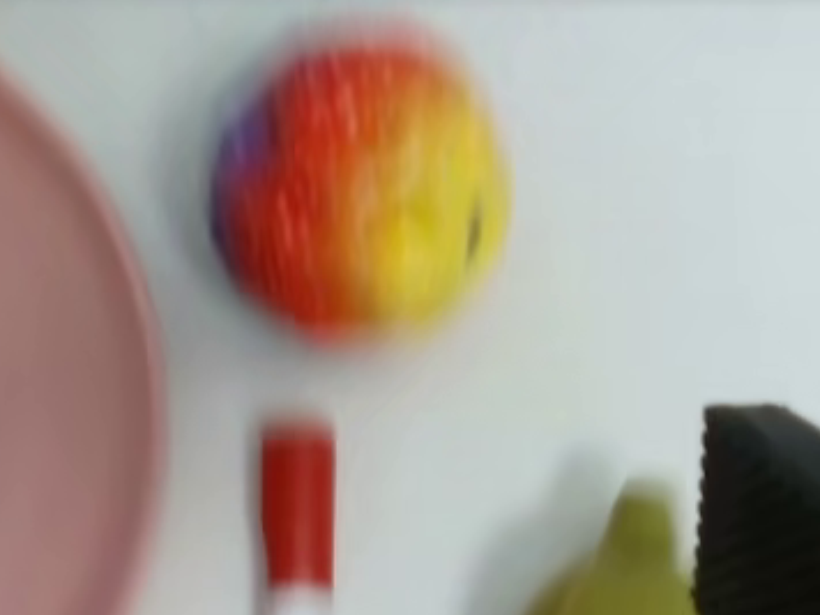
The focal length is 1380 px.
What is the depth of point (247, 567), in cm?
31.2
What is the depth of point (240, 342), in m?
0.328
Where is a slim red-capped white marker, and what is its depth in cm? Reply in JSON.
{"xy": [298, 461], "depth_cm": 30.4}
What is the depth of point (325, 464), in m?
0.305
